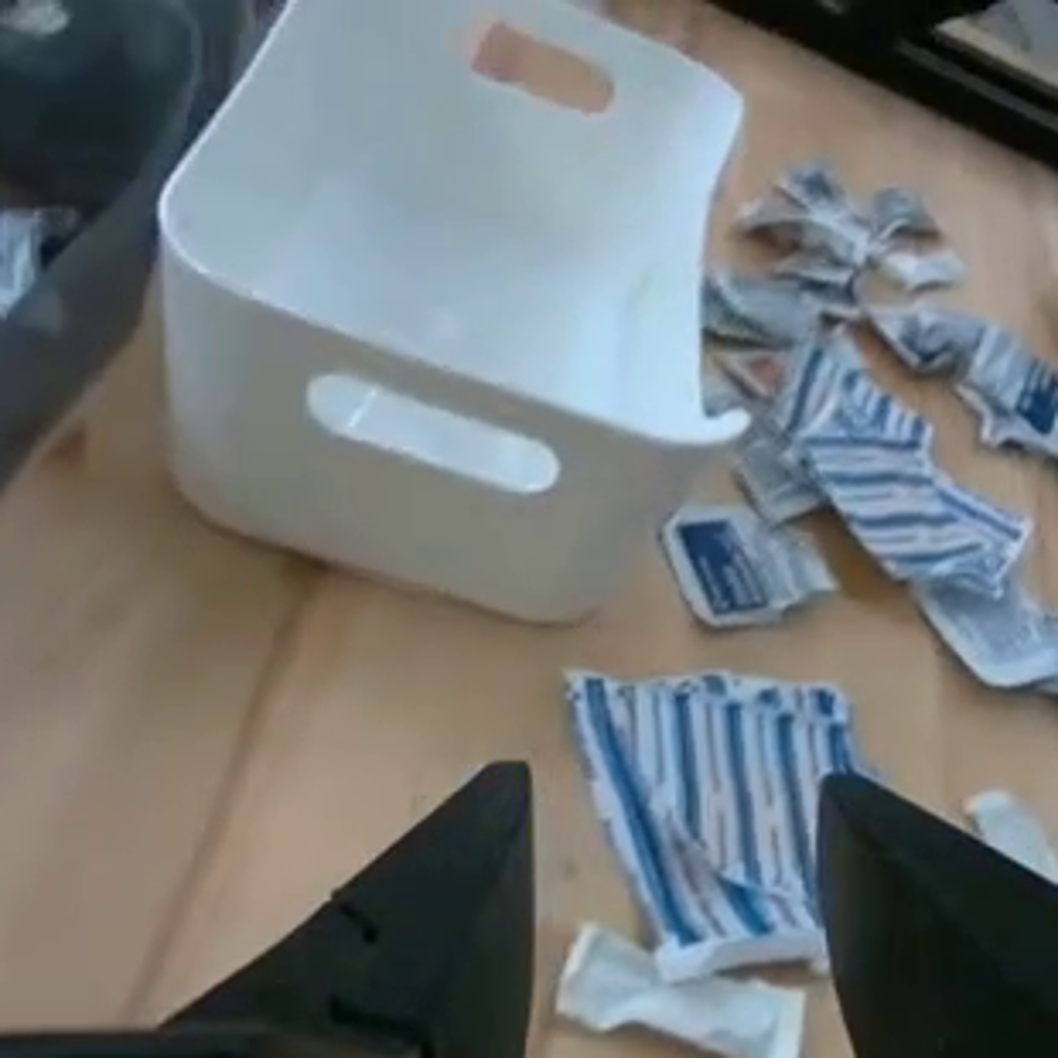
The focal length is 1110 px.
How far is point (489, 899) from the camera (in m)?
0.08
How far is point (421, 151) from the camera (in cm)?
38.1
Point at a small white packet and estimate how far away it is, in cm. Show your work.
Location: (735, 1018)
Opposite edges: (563, 967), (800, 1045)
Apparent size = sqrt((800 - 563)**2 + (1045 - 967)**2) = 250 px
True size ~ 5.9 cm
Depth = focal length * true size / apparent size = 1110 * 5.9 / 250 = 26.2 cm
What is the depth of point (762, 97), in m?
0.56
